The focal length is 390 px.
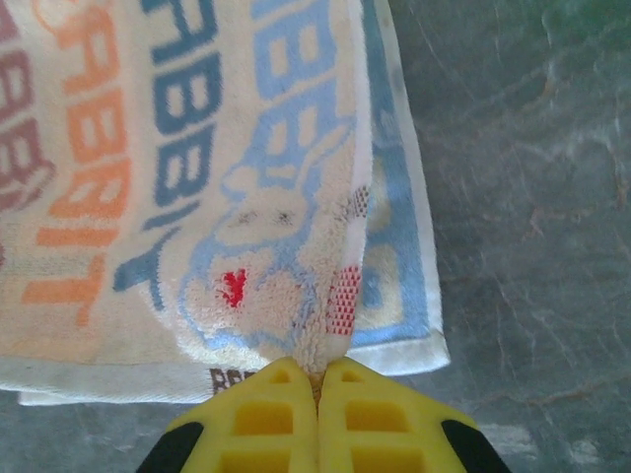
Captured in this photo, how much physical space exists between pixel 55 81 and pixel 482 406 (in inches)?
10.58

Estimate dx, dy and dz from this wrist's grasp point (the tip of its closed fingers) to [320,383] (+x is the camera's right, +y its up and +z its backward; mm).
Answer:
(0, 4, 15)

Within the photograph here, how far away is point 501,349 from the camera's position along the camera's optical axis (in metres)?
0.156

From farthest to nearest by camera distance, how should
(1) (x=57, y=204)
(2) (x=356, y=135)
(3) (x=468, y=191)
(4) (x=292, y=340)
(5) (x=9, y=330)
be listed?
(1) (x=57, y=204)
(5) (x=9, y=330)
(3) (x=468, y=191)
(2) (x=356, y=135)
(4) (x=292, y=340)

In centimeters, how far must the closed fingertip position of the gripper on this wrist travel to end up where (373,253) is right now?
7.2

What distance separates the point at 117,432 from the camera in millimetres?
216

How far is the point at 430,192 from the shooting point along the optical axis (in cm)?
16.3

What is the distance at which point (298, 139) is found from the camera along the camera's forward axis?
0.156 m

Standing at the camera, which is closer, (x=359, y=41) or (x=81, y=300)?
(x=359, y=41)

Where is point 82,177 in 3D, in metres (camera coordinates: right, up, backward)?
(-0.125, 0.029, -0.202)

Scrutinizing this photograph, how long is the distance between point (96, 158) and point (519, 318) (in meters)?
0.216

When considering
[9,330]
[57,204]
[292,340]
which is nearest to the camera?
[292,340]

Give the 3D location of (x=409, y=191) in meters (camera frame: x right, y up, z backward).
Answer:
(0.037, 0.017, -0.160)

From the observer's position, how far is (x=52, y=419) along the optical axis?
0.231 metres

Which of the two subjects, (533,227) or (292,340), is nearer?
(292,340)

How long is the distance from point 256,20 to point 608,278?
0.180 meters

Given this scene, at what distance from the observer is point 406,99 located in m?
0.164

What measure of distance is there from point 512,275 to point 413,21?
11.4cm

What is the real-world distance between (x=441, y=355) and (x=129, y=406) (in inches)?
6.72

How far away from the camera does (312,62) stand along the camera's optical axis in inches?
6.32

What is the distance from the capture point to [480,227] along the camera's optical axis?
15.7 cm

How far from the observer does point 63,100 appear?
0.685 feet

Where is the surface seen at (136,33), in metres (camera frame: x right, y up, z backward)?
(-0.092, 0.101, -0.193)

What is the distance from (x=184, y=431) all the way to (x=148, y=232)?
0.131m

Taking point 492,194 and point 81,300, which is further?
point 81,300

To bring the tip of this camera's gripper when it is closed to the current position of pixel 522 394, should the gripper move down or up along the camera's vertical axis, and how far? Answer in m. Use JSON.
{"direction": "down", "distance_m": 0.030}

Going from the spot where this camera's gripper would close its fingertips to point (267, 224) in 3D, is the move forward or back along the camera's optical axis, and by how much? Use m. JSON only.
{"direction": "forward", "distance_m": 0.049}
